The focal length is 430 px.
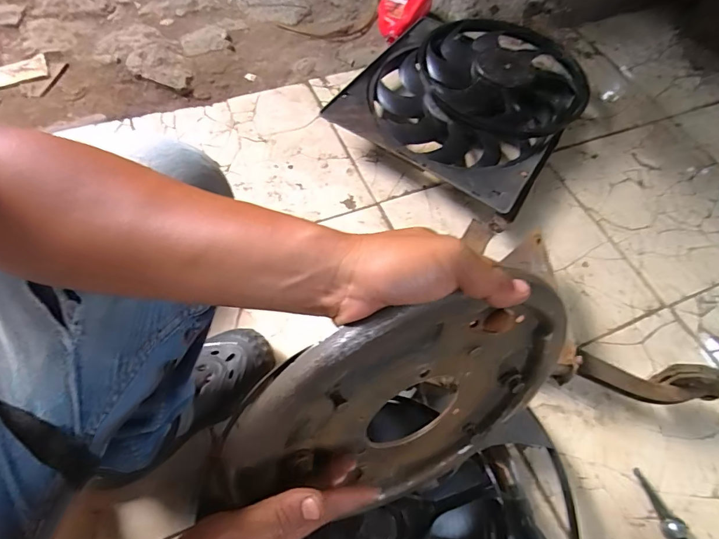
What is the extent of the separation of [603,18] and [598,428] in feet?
3.42

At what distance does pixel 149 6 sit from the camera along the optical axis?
1028 mm

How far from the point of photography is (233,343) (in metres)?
0.62

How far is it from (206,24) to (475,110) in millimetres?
691

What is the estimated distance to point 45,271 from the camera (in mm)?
248

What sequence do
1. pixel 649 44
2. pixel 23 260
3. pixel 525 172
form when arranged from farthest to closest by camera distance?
pixel 649 44
pixel 525 172
pixel 23 260

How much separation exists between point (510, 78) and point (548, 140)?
0.15 metres

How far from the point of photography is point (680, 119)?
94.6 cm

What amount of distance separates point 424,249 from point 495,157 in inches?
26.65

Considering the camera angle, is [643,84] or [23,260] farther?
[643,84]

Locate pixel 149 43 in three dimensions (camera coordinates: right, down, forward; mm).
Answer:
(-473, -510, 964)

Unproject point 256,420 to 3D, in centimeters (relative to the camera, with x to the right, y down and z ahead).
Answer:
(-6.5, 9.4, 26.8)

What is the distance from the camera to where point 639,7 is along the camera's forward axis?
1.10m

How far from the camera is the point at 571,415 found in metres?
0.65

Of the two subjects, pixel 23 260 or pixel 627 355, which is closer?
pixel 23 260

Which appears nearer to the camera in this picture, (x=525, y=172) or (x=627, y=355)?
(x=627, y=355)

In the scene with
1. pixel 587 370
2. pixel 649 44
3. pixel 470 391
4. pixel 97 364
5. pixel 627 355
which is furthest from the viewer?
pixel 649 44

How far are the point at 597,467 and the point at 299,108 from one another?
2.830 ft

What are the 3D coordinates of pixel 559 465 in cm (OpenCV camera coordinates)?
(28.8, 28.2, 61.4)

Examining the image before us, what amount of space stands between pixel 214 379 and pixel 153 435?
0.12 metres

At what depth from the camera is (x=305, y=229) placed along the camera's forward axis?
249mm

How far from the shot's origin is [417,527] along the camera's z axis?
18.19 inches

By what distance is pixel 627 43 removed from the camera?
1.02 m
